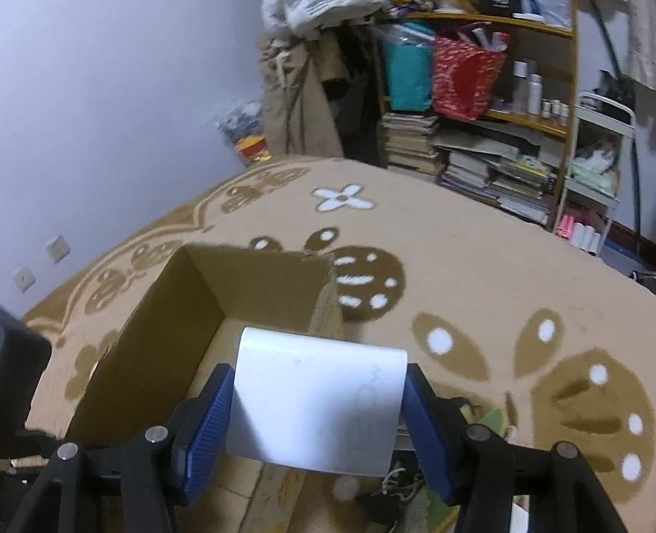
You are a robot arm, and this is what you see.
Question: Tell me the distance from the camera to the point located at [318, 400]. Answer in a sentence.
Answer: The camera is 9.9 cm from the point located at [318, 400].

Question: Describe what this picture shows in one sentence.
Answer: A black and blue gripper holds a white, curved object over a cardboard box on a beige butterfly-patterned cover, with cluttered shelves in the background.

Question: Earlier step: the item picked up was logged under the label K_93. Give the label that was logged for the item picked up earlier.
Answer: K_93

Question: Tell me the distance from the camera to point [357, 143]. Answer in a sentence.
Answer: Point [357, 143] sits about 127.4 cm away.

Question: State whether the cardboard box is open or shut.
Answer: Open

